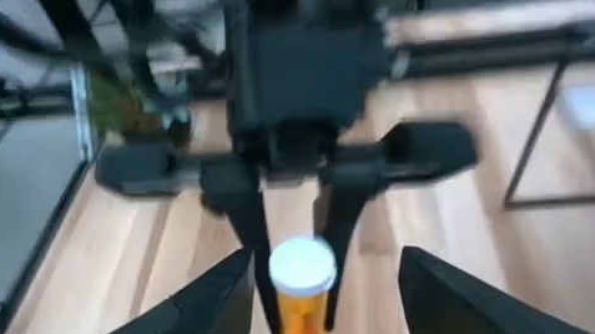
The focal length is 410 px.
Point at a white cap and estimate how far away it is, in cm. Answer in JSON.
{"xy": [301, 258], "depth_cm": 16.6}
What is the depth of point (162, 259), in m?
0.442
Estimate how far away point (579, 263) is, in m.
0.367
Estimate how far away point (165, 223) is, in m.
0.475
